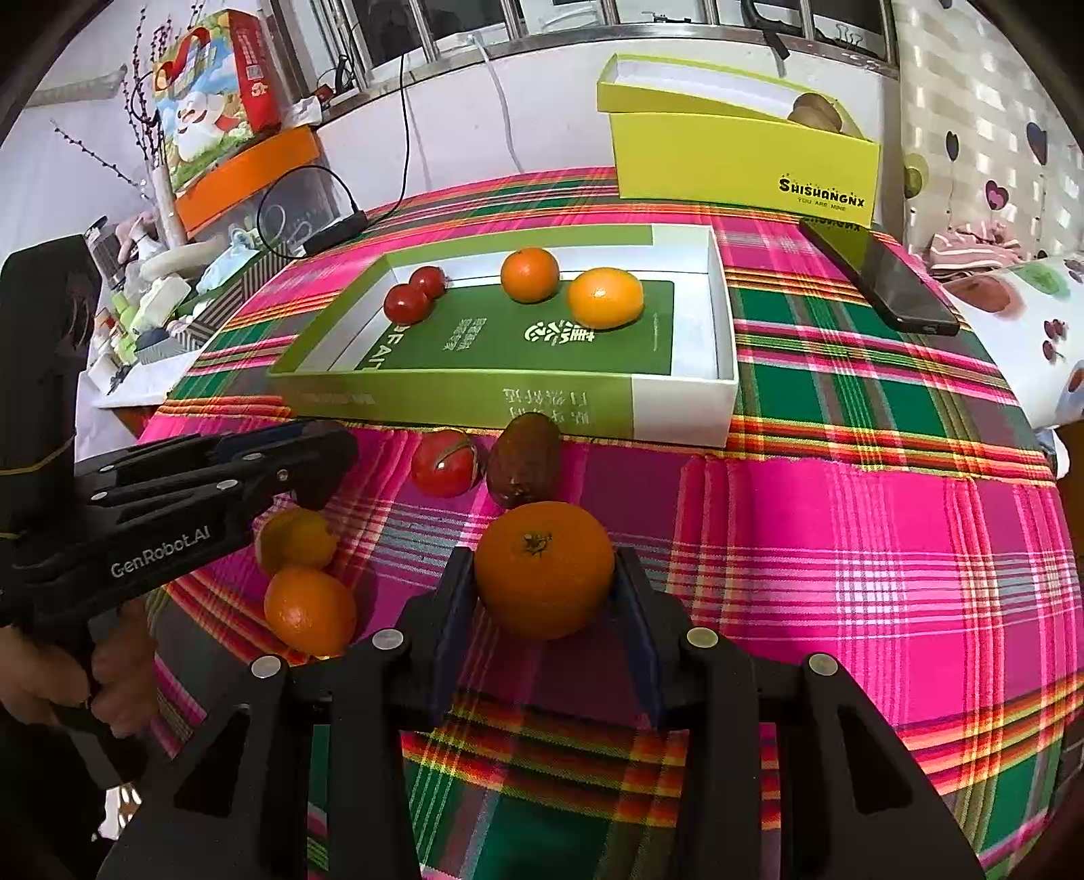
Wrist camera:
Suppose a haze effect is added that grows stronger toward the top of the picture; which of the red fruit at 404,304 or the orange at 543,560 looks hazier?
=> the red fruit
Which would a tape measure from the camera show a bigger reading for, the red fruit at 404,304 or the orange at 543,560?
=> the red fruit
